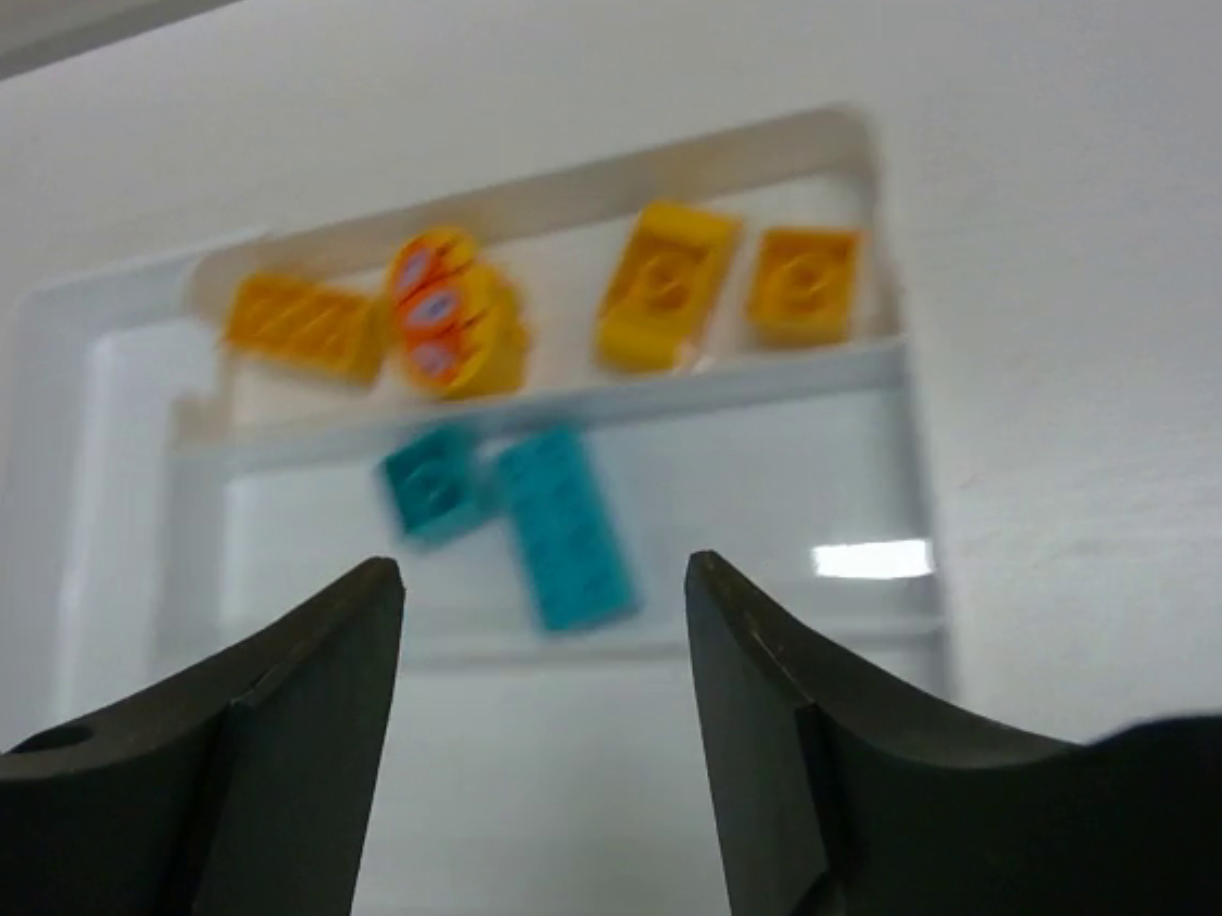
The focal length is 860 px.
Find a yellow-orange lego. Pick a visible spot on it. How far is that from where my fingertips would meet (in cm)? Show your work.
Where the fingertips would meet: at (542, 572), depth ≈ 14.9 cm
Yellow-orange lego: at (663, 294), depth ≈ 27.9 cm
Ahead = object depth − fingertip depth = 27.9 − 14.9 = 13.0 cm
Right of the fingertips ≈ 3.4 cm
Down from the fingertips ≈ -7.4 cm
Total distance = √(ahead² + right² + down²) = √(13.0² + 3.4² + (-7.4)²) = 15.3 cm
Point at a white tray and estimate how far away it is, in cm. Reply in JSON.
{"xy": [194, 489], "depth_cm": 32.8}
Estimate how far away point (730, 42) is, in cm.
32.1
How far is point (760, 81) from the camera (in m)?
0.312
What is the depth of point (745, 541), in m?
0.273
